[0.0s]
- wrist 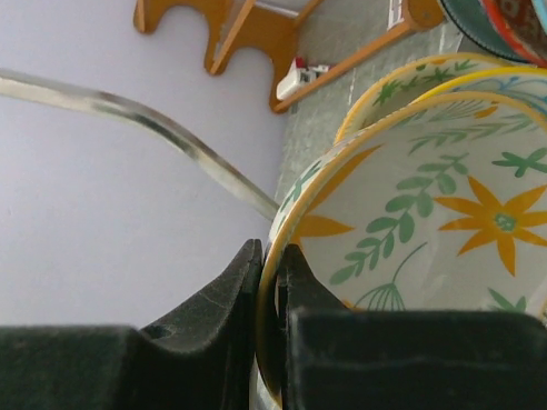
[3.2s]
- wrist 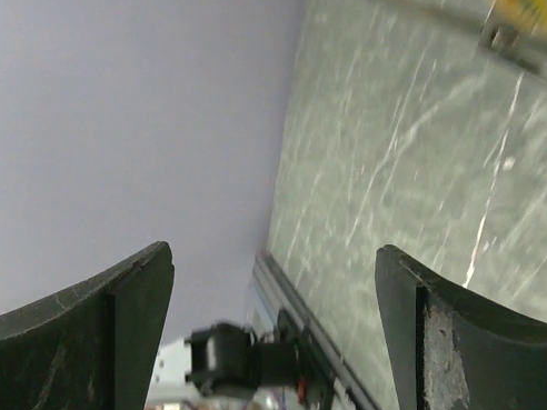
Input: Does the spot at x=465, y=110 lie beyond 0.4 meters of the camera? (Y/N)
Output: N
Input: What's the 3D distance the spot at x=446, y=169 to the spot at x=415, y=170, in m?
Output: ~0.043 meters
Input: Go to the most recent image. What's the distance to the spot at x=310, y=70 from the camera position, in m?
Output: ~0.668 meters
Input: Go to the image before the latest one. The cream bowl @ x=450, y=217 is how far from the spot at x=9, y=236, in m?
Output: ~0.796 meters
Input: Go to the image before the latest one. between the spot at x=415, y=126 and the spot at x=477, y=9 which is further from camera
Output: The spot at x=477, y=9
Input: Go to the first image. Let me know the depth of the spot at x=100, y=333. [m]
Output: ~0.034 meters
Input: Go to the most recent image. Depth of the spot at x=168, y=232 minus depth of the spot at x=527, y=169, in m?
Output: ~0.526 meters
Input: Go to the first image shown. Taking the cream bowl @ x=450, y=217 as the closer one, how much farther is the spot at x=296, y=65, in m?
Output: ~0.607 meters
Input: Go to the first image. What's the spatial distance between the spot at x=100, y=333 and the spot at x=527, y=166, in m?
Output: ~0.150 meters
